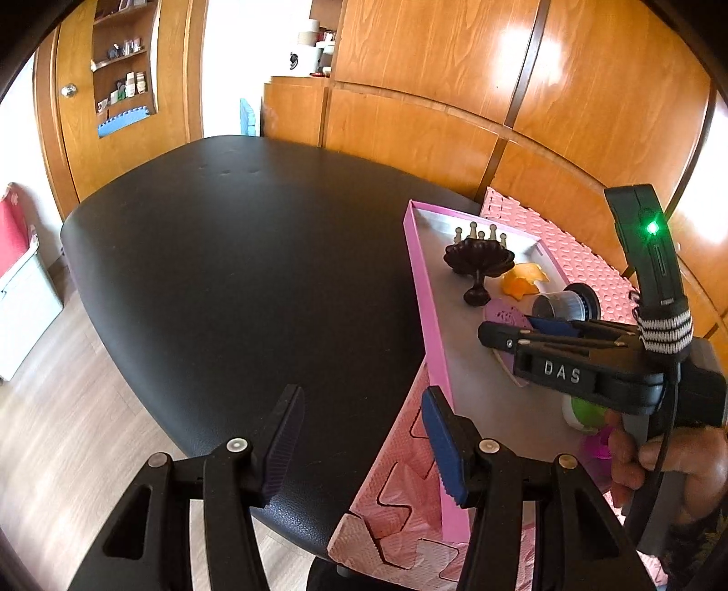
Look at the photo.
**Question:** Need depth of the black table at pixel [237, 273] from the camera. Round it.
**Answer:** Roughly 26 cm.

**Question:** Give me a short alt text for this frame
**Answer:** Wrist-camera view of a black table and a pink-edged tray with a hand-held gripper over it.

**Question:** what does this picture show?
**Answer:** A hand-held black gripper with a green light is over a pink-rimmed tray of assorted small objects beside a large black tabletop.

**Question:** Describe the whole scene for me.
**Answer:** A black padded table fills most of the view, with wood paneling behind it and a pale wood-look floor to the left. On the right, a hand holds a black gripper device marked DAS over a pink-edged tray of small items, which sits on pink foam mats. More black gripper fingers show along the bottom edge.

